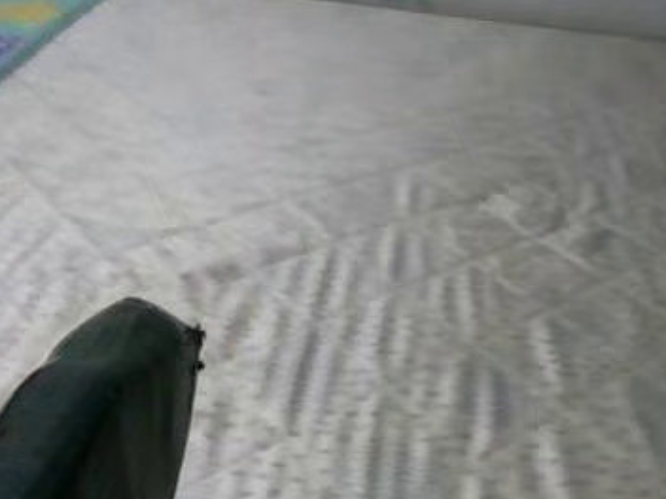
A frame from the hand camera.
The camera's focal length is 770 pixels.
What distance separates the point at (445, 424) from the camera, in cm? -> That's 56.6cm.
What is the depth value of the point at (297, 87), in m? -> Looks like 1.065m.
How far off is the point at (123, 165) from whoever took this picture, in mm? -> It's roughly 867mm from the lens.
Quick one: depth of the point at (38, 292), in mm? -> Estimated at 676mm.
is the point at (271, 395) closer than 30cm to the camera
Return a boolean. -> False
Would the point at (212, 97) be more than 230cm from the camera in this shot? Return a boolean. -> False
